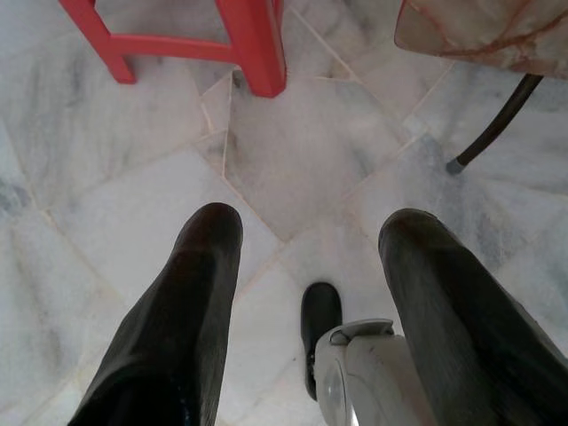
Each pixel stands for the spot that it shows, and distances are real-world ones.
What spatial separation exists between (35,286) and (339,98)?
677 millimetres

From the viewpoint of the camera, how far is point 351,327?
367 millimetres

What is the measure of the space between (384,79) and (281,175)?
27.1 centimetres

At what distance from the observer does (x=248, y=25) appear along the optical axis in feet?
1.634

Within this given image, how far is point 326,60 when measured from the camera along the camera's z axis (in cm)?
69.5

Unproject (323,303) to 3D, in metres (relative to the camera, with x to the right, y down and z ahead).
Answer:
(0.063, 0.156, 0.614)

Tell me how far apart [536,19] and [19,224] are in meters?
0.855

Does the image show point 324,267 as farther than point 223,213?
Yes

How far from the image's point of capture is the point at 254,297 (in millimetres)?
648

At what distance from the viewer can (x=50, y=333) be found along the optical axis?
0.664m

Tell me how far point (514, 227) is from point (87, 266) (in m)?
0.790

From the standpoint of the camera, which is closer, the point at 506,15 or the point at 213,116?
the point at 506,15

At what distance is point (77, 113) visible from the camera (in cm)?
70.8

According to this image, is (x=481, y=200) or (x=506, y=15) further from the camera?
(x=481, y=200)

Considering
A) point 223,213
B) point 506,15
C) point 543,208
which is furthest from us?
point 543,208

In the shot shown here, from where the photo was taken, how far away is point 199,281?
2.67 inches

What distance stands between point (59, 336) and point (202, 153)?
1.416 ft

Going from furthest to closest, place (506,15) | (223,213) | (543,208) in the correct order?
1. (543,208)
2. (506,15)
3. (223,213)

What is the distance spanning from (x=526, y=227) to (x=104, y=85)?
0.846 m

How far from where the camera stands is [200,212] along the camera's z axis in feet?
0.320

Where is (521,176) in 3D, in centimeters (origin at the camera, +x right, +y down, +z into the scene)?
(43.1, -6.7, 65.5)

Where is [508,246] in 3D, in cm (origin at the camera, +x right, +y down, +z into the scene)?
(39.9, 6.1, 64.4)

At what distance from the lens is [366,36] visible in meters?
0.697
